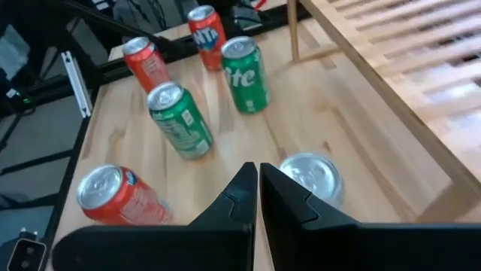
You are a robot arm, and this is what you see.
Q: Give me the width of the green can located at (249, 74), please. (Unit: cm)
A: 6 cm
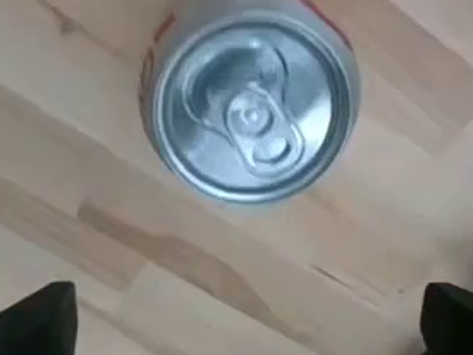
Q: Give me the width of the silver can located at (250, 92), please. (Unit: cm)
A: 6 cm
